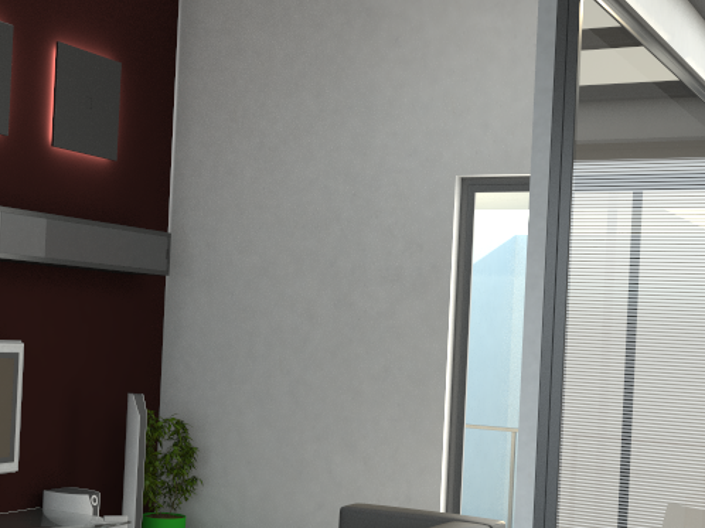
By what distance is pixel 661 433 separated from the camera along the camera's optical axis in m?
3.13

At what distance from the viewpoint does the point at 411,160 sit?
333 inches

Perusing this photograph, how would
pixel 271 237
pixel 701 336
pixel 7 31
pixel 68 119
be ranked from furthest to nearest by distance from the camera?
pixel 271 237
pixel 68 119
pixel 7 31
pixel 701 336

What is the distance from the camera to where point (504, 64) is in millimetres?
8220

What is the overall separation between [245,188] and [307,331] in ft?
3.77

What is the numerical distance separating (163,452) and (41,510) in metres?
1.52

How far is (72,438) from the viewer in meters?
8.29

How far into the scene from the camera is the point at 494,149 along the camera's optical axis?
821 cm

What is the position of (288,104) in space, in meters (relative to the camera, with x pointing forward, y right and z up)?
(8.89, -0.46, 1.12)

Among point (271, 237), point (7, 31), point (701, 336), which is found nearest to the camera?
point (701, 336)

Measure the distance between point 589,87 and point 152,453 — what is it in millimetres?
5953

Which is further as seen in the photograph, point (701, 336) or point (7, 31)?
point (7, 31)

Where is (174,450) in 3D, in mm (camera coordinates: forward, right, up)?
(8544, -1224, -1287)

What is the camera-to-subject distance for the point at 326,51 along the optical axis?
879 centimetres

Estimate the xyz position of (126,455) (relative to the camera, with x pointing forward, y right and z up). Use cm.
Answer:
(822, -150, -127)

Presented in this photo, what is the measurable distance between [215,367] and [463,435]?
191 cm

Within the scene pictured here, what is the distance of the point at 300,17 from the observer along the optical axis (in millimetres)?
8897

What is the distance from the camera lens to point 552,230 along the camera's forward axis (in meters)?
3.28

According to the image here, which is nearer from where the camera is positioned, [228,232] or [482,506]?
[482,506]

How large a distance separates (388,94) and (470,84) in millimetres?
585

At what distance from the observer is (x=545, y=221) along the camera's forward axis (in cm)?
329

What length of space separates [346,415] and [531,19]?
9.40 ft
